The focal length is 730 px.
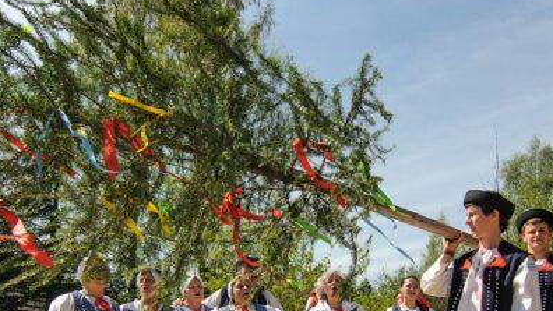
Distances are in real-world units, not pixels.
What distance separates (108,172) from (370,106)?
1.55 m

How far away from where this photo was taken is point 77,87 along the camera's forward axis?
11.4 ft

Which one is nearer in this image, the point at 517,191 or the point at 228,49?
the point at 228,49

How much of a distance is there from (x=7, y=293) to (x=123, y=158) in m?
20.5

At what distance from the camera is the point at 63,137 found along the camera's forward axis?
3.46 metres

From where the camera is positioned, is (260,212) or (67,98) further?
(260,212)

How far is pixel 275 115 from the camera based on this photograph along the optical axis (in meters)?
3.95

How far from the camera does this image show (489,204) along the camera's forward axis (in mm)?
4932

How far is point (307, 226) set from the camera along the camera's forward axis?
407 centimetres

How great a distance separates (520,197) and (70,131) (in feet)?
89.5

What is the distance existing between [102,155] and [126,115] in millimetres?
230

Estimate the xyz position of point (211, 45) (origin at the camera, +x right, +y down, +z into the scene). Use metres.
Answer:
(-0.32, -0.54, 3.65)

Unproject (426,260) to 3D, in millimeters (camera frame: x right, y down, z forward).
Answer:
(6281, 4387, 30135)

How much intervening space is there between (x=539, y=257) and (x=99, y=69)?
4.12m

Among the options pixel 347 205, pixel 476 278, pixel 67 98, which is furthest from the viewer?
pixel 476 278

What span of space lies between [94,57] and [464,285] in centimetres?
286

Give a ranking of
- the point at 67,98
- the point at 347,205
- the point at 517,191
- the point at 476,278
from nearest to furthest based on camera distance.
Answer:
1. the point at 67,98
2. the point at 347,205
3. the point at 476,278
4. the point at 517,191

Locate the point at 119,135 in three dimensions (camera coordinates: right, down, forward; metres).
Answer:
(-0.76, -0.09, 3.55)

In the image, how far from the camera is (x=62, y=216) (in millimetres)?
3518

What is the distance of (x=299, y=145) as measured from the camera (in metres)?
4.01

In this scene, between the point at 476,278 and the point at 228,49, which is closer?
the point at 228,49

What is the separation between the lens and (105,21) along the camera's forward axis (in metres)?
3.54

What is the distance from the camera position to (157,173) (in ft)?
12.1
